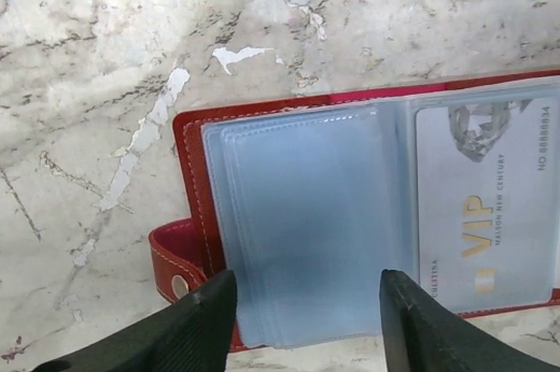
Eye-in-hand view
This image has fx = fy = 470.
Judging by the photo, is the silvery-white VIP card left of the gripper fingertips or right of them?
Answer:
right
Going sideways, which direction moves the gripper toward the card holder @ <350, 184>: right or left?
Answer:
right
